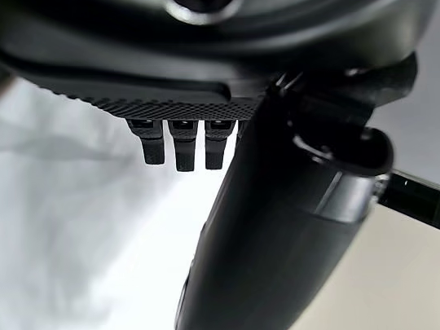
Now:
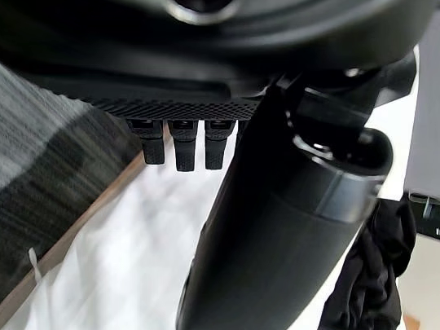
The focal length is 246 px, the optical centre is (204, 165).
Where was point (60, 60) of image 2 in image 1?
on the gripper
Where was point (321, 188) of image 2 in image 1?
on the gripper
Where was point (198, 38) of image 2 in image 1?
on the gripper
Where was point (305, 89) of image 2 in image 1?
on the gripper
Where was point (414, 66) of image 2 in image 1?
on the gripper
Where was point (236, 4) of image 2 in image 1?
moved
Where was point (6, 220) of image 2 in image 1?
out of view
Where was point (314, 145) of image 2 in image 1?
on the gripper
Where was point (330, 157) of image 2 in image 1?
on the gripper
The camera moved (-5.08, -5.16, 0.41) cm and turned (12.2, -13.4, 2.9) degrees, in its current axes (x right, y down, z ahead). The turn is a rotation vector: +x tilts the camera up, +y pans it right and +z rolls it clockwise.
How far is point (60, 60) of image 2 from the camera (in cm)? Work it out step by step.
Match in image 1: it moves with the camera, so can't triangulate
Estimated depth: about 5.2 cm
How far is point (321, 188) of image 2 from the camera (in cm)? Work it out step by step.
Match in image 1: it moves with the camera, so can't triangulate
Estimated depth: about 5.0 cm
